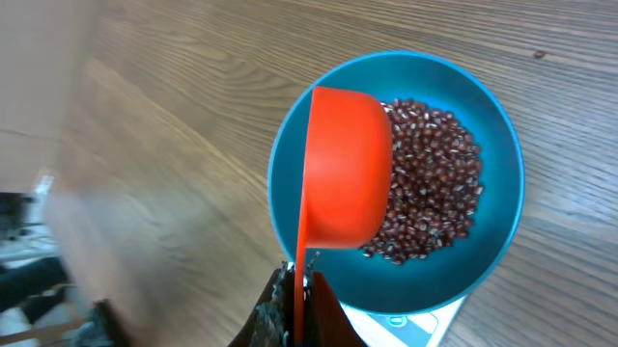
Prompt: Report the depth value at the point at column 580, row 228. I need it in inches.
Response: 8.6 inches.

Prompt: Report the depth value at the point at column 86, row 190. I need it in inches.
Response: 25.7 inches.

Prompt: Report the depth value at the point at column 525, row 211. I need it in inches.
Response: 9.3 inches.

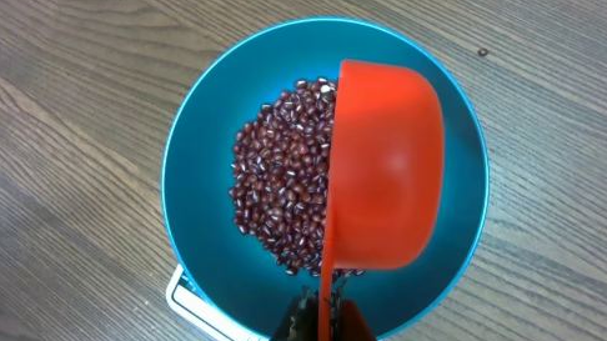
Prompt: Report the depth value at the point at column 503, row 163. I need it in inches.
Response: 10.9 inches.

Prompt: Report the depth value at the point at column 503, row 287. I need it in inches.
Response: 10.6 inches.

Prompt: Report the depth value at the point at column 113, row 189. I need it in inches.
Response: 13.5 inches.

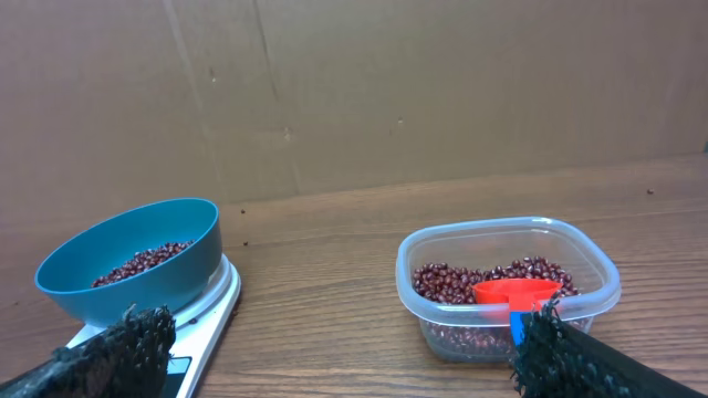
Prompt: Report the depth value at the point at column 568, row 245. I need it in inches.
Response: 12.1 inches.

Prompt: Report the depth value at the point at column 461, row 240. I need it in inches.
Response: 13.4 inches.

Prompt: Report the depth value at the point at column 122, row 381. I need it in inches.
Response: 3.0 inches.

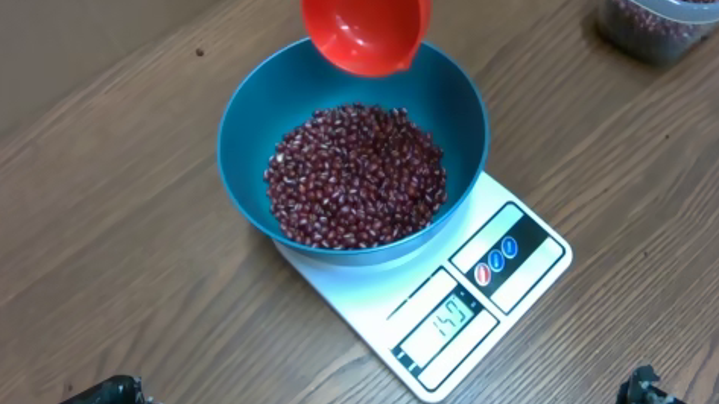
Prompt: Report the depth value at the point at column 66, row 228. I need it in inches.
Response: 16.4 inches.

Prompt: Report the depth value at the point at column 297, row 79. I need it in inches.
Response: 14.2 inches.

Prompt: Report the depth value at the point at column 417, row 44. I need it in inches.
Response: 9.5 inches.

